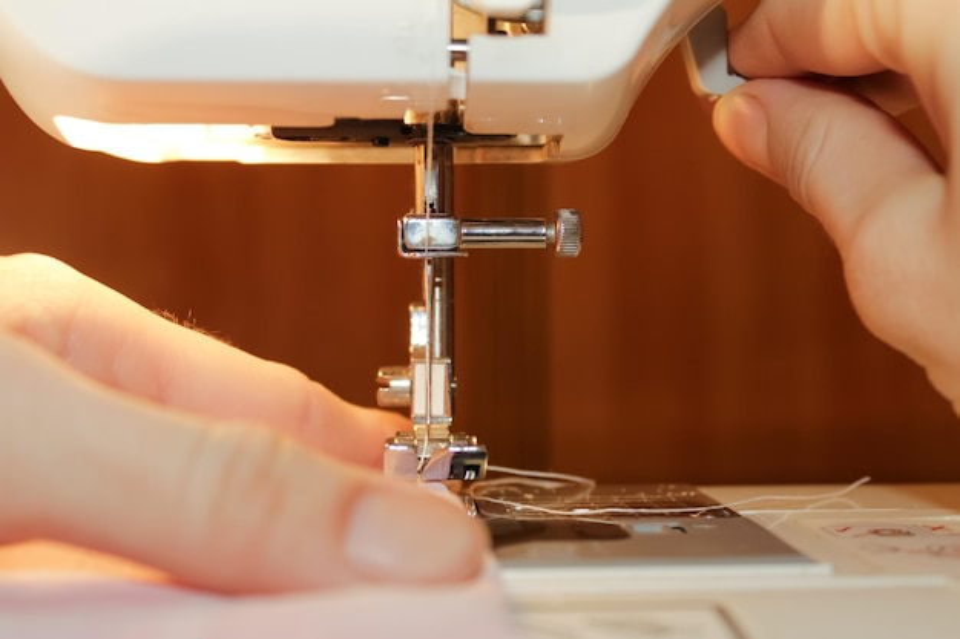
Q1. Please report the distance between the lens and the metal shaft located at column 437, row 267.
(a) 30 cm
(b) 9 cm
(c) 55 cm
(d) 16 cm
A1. (a)

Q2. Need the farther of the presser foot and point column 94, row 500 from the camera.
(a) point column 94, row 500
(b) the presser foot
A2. (b)

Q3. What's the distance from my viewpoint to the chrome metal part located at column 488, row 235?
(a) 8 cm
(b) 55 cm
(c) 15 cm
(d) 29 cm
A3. (d)

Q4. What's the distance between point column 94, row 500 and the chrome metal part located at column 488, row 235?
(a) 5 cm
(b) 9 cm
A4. (b)

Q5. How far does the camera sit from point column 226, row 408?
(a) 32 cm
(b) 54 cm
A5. (a)

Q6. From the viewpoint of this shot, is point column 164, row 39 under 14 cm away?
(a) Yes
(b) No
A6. (b)

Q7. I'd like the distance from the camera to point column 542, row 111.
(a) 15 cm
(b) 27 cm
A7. (b)

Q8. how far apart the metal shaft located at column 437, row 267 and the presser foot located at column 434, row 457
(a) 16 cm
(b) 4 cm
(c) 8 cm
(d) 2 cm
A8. (b)

